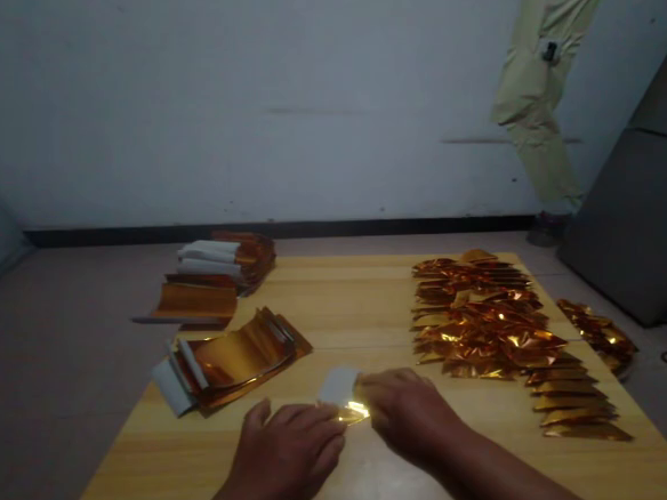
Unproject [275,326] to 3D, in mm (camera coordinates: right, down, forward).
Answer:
(-79, 140, 499)

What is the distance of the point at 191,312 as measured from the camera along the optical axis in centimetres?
59.4

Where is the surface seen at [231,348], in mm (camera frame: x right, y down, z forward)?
(-134, 174, 481)

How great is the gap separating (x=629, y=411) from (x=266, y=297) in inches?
21.60

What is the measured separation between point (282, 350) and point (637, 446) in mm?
432

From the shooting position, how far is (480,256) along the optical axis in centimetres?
68.6

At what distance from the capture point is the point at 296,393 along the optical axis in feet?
1.412

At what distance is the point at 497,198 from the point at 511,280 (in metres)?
1.329

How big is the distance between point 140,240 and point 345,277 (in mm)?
1622

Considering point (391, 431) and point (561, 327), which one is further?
point (561, 327)

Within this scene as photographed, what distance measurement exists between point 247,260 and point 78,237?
1591 millimetres

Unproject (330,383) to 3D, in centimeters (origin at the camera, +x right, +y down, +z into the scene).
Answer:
(-0.4, 22.3, 43.8)

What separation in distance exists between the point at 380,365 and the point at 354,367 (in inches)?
1.37

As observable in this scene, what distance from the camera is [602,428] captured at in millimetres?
344

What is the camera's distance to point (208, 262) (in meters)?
0.604

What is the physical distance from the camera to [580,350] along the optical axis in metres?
0.445

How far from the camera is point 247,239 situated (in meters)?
0.660

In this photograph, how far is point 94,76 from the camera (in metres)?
1.454

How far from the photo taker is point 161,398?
446mm
